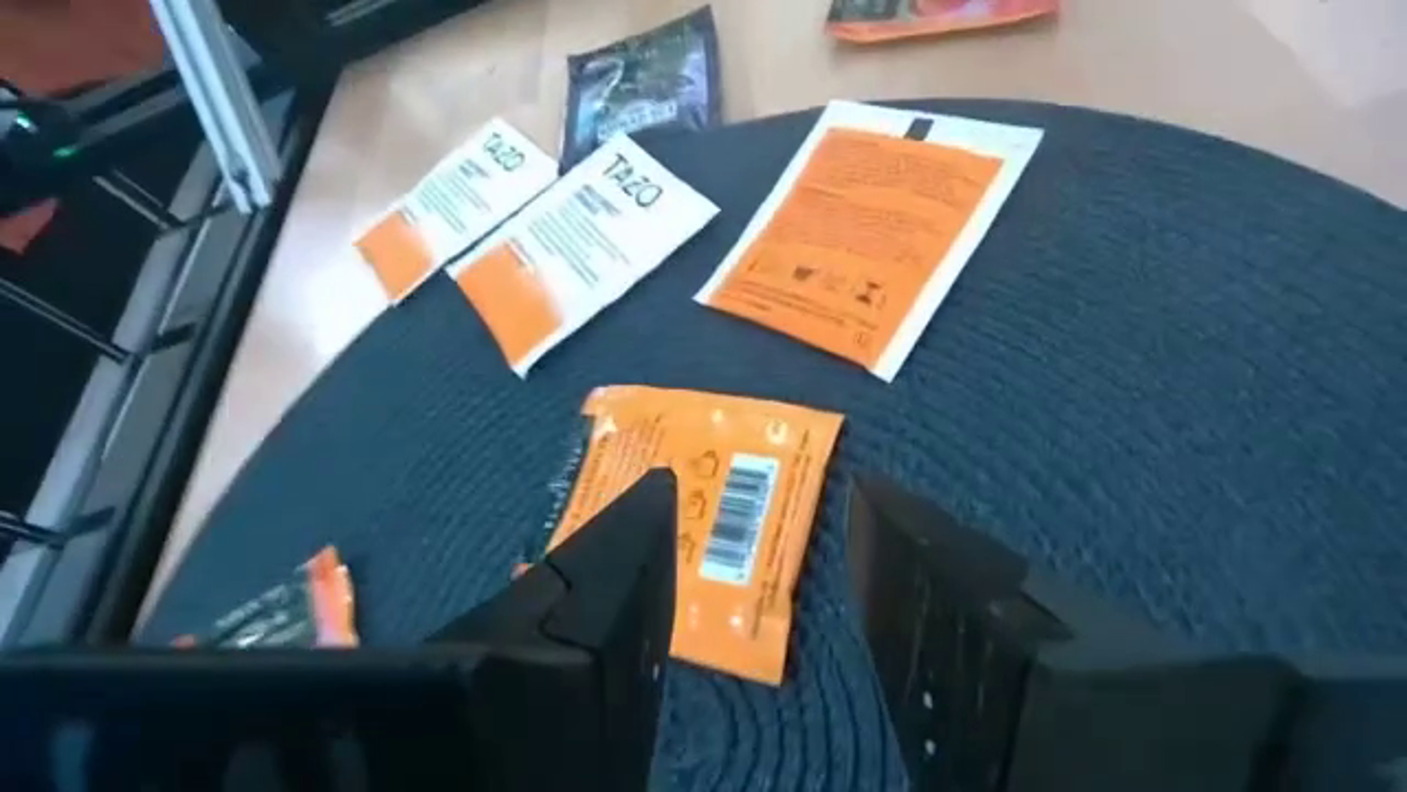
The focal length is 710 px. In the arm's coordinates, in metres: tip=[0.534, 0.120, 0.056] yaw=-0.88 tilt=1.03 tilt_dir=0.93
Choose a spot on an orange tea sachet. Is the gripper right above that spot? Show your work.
Orange tea sachet: at (702, 518)
Spot straight below the gripper: (848, 621)
Offset right in the picture ≈ -0.032 m
Offset up in the picture ≈ 0.028 m
Picture right, in the arm's axes = (cos(yaw), sin(yaw)) = (cos(-0.88), sin(-0.88)) = (0.637, -0.771)
Picture up, in the arm's axes = (-sin(yaw), cos(yaw)) = (0.771, 0.637)
Move = offset right × picture right + offset up × picture up = -0.032 × (0.637, -0.771) + 0.028 × (0.771, 0.637) = (0.001, 0.043) m
Goal = tip + move = (0.534, 0.120) + (0.001, 0.043) = (0.535, 0.163) m
Length of the move = √(0.001² + 0.043²) = 0.043 m
Lined up (within 0.02 m)? 0.043 ≥ 0.02, so no
